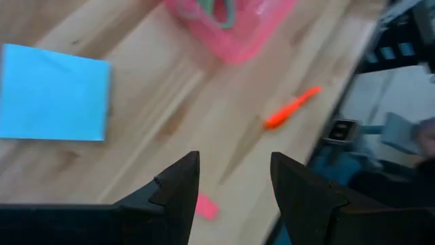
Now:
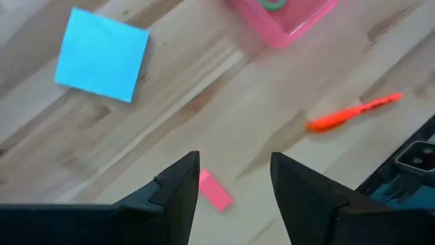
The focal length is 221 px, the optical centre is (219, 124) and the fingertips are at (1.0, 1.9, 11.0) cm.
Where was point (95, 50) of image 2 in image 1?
[47, 91]
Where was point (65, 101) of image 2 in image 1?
[16, 156]
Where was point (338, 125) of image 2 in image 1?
[284, 119]
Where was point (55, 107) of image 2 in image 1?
[5, 165]
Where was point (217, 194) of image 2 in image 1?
[203, 204]
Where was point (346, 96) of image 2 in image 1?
[285, 94]
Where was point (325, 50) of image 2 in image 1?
[267, 59]
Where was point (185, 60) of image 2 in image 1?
[150, 87]
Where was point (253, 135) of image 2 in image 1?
[223, 143]
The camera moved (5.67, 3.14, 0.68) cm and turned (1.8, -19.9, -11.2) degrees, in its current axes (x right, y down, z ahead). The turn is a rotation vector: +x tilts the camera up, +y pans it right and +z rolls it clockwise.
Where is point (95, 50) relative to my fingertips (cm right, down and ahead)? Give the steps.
Same point in image 1: (47, 91)
Lens distortion: small
Corrected for the turn = (47, 91) rotated by (-1.8, 19.9, 11.2) degrees = (154, 83)
Parallax in x = 154 - 95 = 59 px
Pixels from centre = 154 - 219 = -65 px
Depth = (focal length × move right - pixels from centre × move ahead) / parallax = (221 × 5.67 - (-65) × 0.68) / 59 = (1253.07 - (-44.2)) / 59 = 1297.27 / 59 = 22.0 cm
Right of the camera = (x - centre x) × depth / focal length = (95 - 219) × 22.0 / 221 = -12.3 cm
Down from the camera = (y - centre y) × depth / focal length = (50 - 124) × 22.0 / 221 = -7.4 cm
Offset = (right, down, depth) - fingertips = (-12.3, -7.4, 22.0) - (1.0, 1.9, 11.0) = (-13.3, -9.3, 11.0) cm
Between the fingers? no
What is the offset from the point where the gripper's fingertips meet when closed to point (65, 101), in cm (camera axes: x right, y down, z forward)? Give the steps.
Same point in image 1: (16, 156)
Lens distortion: small
Corrected for the turn = (16, 156) rotated by (-1.8, 19.9, 11.2) degrees = (124, 130)
Parallax in x = 124 - 65 = 59 px
Pixels from centre = 124 - 219 = -95 px
Depth = (focal length × move right - pixels from centre × move ahead) / parallax = (221 × 5.67 - (-95) × 0.68) / 59 = (1253.07 - (-64.6)) / 59 = 1317.67 / 59 = 22.3 cm
Right of the camera ≈ -15.7 cm
Down from the camera ≈ -2.4 cm
Offset = (right, down, depth) - fingertips = (-15.7, -2.4, 22.3) - (1.0, 1.9, 11.0) = (-16.7, -4.3, 11.3) cm
Between the fingers? no
